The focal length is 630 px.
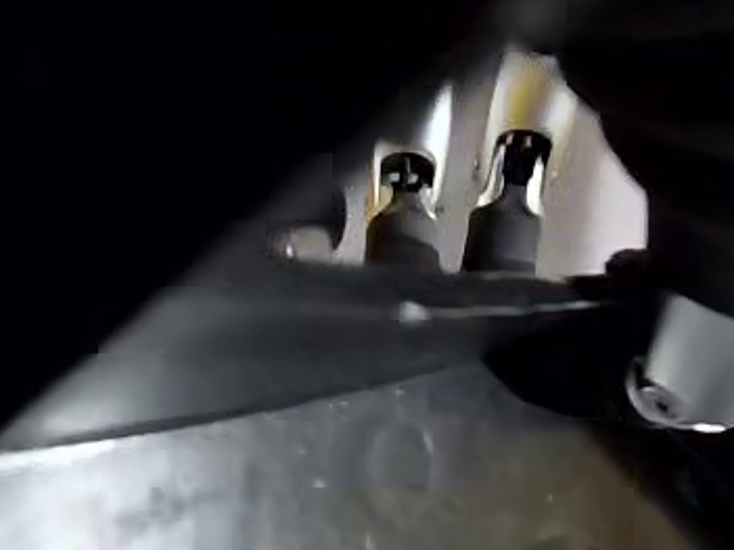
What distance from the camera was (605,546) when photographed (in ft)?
0.525

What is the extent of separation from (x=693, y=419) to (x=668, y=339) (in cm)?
2.8

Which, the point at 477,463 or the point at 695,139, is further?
the point at 477,463

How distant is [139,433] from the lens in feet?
0.283

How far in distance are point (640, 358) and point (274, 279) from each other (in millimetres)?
51

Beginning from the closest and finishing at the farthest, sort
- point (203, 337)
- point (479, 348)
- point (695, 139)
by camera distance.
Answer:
point (695, 139) < point (203, 337) < point (479, 348)

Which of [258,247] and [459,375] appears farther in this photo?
[459,375]

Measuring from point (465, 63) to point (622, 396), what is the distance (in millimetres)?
68

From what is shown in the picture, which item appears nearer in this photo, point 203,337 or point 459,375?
point 203,337

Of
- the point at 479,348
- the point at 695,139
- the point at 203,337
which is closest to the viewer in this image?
the point at 695,139

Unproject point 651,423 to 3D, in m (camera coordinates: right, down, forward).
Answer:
(0.048, 0.025, 0.103)

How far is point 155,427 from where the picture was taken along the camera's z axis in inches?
3.40

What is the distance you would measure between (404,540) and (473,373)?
0.036 meters

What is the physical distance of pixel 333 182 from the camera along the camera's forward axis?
7.9cm

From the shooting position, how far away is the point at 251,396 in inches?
3.55

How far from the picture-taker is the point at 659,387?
89 mm

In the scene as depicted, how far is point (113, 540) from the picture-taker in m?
0.090

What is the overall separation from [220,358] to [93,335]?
0.053 feet

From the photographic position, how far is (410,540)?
0.121 m

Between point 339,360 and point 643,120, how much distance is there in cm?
5.6

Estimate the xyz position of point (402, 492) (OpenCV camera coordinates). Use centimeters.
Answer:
(0.7, 4.5, 12.6)

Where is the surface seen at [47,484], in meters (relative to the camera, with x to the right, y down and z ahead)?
(-0.045, 0.029, 0.088)

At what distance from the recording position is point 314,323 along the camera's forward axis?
87 millimetres
